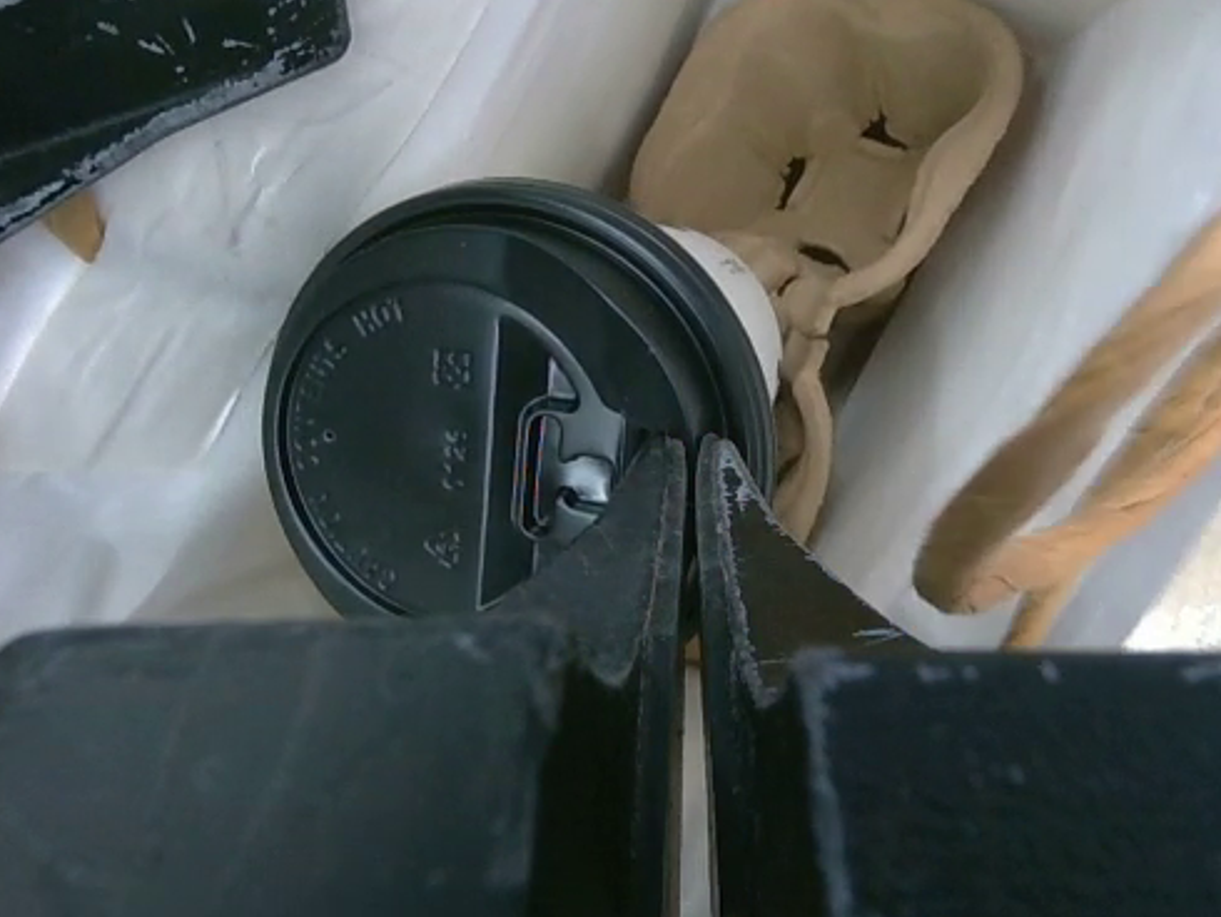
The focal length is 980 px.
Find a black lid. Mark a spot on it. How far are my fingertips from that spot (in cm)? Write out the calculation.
Where the fingertips would meet: at (693, 459), depth: about 14.9 cm
Black lid: at (479, 357), depth: about 15.5 cm
Forward = object depth - fingertip depth = 15.5 - 14.9 = 0.6 cm
Right of the fingertips: about -3.4 cm
Down from the fingertips: about -1.5 cm
Total distance = sqrt(forward^2 + right^2 + down^2) = sqrt(0.6^2 + (-3.4)^2 + (-1.5)^2) = 3.8 cm
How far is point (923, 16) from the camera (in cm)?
28.3
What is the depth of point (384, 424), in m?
0.160
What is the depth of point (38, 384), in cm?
13.4
